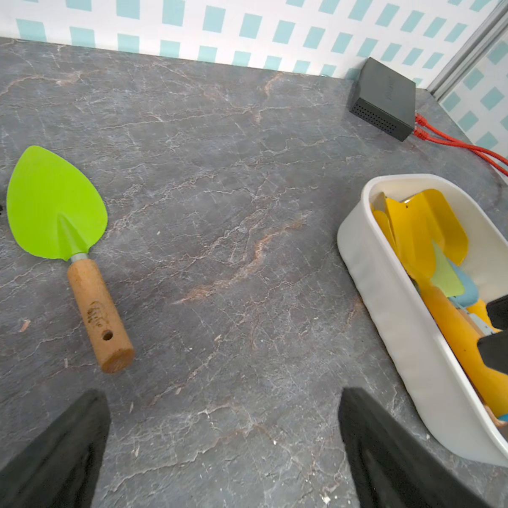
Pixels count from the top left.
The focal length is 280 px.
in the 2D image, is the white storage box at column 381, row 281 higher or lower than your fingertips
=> Higher.
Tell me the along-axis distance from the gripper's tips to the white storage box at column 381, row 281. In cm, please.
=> 15.7 cm.
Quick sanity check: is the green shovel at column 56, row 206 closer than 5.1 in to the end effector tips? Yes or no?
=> No.
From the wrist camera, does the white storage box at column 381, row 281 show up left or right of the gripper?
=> Right.
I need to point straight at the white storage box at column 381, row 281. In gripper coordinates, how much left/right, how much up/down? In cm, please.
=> Right 14.8 cm and down 5.8 cm.
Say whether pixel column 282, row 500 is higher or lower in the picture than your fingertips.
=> Lower.
